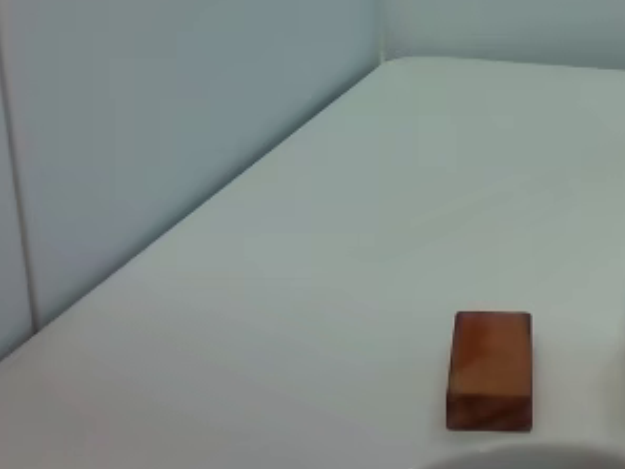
1. distance camera the spot at pixel (222, 223)
a: 321 mm
b: 617 mm
b
2. distance camera the spot at pixel (116, 348)
a: 514 mm
b: 2216 mm
c: 1068 mm
a
3. distance camera the spot at pixel (41, 406)
a: 1677 mm
b: 727 mm
c: 479 mm
d: 1104 mm
c
4. distance camera the spot at pixel (129, 62)
a: 562 mm
b: 358 mm
a
